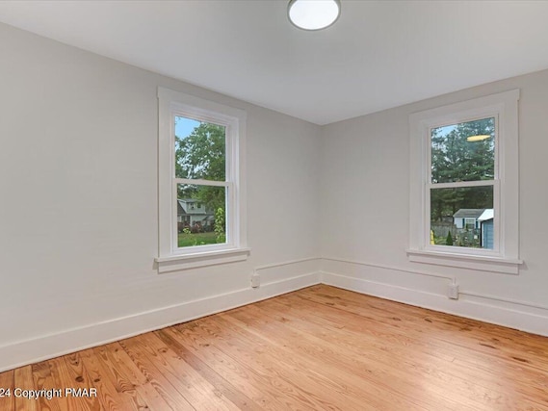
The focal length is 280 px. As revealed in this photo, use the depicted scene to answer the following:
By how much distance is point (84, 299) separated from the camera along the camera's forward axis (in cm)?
234

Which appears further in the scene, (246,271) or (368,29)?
(246,271)

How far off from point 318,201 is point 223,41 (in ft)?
8.97

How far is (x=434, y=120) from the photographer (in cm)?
324

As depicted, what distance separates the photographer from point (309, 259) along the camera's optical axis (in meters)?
4.22

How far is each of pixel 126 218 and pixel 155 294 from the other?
764 millimetres

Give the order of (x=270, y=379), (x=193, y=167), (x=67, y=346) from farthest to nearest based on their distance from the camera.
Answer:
(x=193, y=167), (x=67, y=346), (x=270, y=379)

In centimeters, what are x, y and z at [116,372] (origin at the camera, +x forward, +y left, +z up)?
(199, 108, -114)

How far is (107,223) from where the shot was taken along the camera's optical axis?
8.04ft

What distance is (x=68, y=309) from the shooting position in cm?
227

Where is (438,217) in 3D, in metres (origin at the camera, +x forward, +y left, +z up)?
(3.26, -1.93, -0.13)

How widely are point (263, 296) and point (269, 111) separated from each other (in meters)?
2.37

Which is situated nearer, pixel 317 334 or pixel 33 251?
pixel 33 251

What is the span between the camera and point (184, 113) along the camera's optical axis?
3.00m

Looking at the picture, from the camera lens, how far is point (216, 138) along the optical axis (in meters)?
3.30

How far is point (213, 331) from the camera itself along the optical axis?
2640mm

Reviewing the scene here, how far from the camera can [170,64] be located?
2.55 metres

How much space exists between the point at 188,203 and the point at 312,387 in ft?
6.77

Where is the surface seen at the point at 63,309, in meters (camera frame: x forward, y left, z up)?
(2.25, 1.62, -0.80)

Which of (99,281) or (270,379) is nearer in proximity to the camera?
(270,379)

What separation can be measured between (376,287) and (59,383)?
3241 millimetres

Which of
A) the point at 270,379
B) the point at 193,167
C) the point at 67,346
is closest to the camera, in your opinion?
the point at 270,379

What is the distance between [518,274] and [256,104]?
10.8 feet
